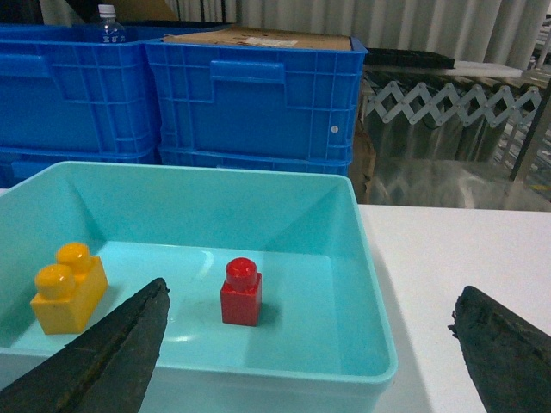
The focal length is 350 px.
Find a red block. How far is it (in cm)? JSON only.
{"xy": [240, 293], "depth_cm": 28.7}
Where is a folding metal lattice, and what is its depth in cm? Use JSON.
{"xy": [448, 102], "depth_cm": 125.7}
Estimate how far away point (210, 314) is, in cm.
31.5
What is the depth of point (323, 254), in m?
0.401
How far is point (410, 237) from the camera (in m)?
0.442
